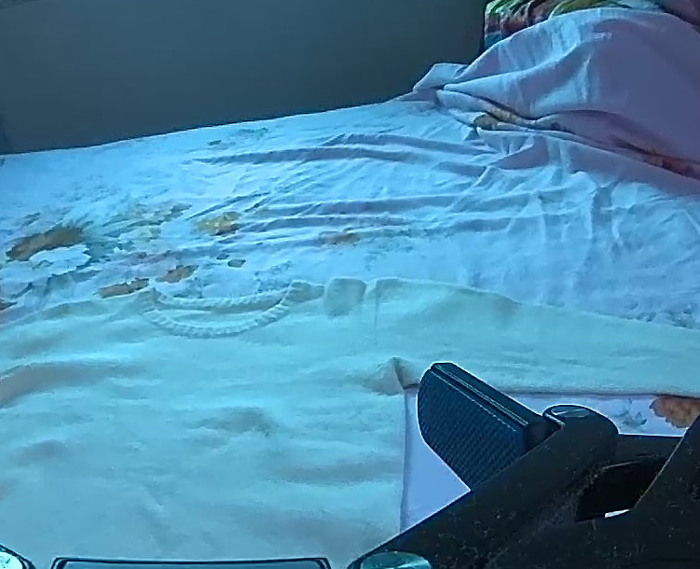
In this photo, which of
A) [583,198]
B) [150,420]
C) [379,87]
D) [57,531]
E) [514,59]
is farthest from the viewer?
[379,87]

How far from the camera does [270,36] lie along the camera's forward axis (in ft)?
6.925

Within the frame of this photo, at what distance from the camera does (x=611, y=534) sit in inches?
2.63

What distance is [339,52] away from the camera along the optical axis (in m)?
2.134

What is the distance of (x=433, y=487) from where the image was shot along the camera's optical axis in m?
0.472

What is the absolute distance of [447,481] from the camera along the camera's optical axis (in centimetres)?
47.6

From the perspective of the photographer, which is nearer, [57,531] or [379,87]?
[57,531]

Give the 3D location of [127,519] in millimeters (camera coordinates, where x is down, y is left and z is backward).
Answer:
(171, 151, -462)

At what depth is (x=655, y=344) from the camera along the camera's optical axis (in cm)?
58.5

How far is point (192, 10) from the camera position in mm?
2076

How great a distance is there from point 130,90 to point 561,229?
177.2 centimetres

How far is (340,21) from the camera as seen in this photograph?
2.102 metres

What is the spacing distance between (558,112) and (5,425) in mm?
861

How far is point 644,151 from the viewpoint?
925mm

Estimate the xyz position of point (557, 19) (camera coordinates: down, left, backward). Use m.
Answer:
(-0.415, -0.358, -1.051)

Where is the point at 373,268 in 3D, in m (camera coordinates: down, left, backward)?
(-0.018, -0.026, -0.780)

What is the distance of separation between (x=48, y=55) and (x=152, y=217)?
1.469 meters

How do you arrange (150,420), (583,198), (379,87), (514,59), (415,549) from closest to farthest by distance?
(415,549) → (150,420) → (583,198) → (514,59) → (379,87)

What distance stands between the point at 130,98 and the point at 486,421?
7.485 ft

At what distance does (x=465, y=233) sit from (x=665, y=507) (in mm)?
775

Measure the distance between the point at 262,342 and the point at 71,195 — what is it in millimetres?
717

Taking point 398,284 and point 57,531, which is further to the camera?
point 398,284

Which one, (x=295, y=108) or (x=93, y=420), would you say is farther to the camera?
(x=295, y=108)
